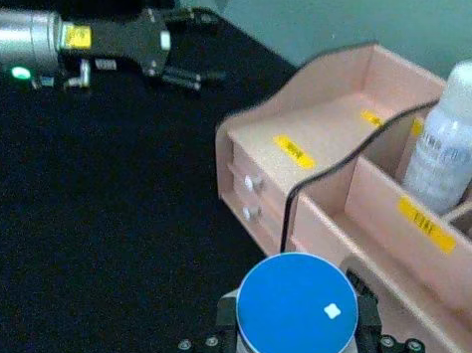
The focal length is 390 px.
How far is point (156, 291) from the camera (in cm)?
32.8
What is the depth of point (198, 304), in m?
0.322
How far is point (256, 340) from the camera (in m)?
0.148
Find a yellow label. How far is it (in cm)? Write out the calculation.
Position in the image: (414, 214)
Edges: (399, 201), (452, 248)
Span in the image = √((452 − 399)² + (248 − 201)²) = 71 px
True span ≈ 4.9 cm
Distance from the camera = focal length × true span / span in the image = 390 × 4.9 / 71 = 26.9 cm
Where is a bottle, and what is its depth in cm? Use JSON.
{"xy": [452, 144], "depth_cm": 25.3}
